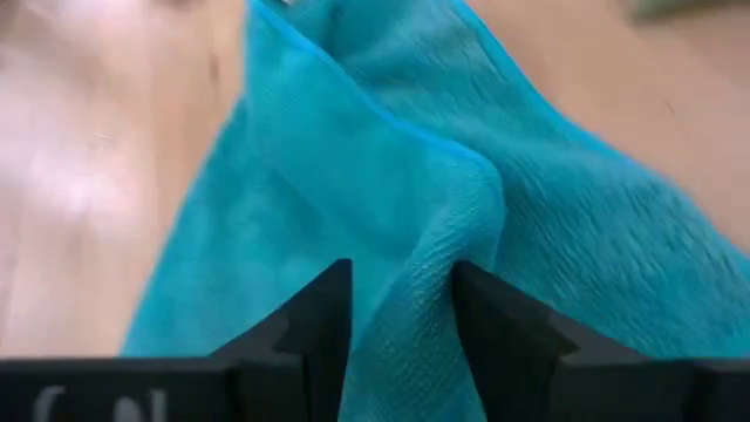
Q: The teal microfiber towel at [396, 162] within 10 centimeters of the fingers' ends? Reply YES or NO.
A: YES
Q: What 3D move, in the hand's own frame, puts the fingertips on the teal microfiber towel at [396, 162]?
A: 0.3 centimeters to the left, then 2.3 centimeters up, then 4.1 centimeters forward
